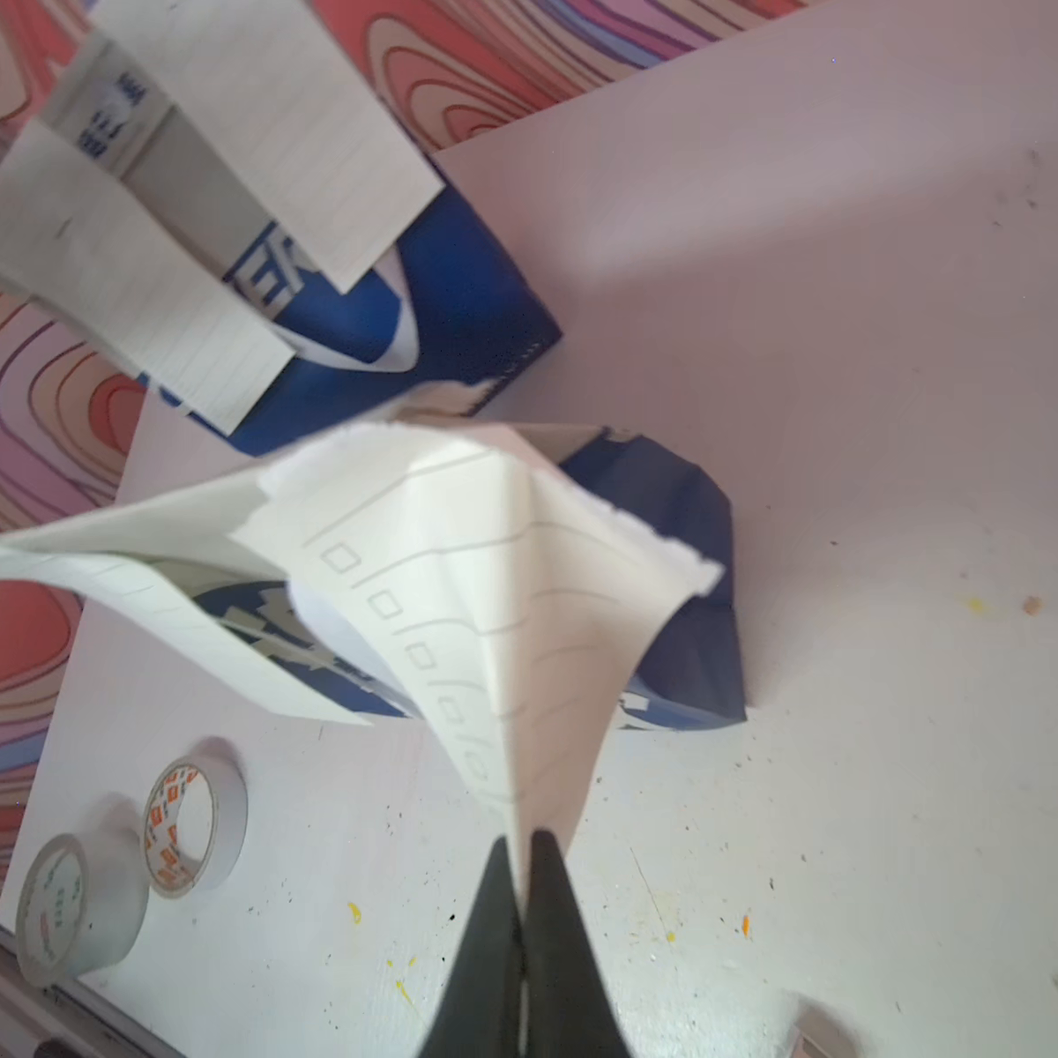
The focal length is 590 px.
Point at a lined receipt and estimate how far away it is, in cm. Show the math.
Pixel: (62, 236)
Opposite edges: (94, 342), (164, 231)
Apparent span = √((164 − 94)² + (342 − 231)²) = 131 px
True span ≈ 7.0 cm
Depth = focal length × true span / apparent span = 590 × 7.0 / 131 = 31.5 cm
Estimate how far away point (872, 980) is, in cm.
25.6
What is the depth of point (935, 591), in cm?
28.4
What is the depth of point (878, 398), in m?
0.320
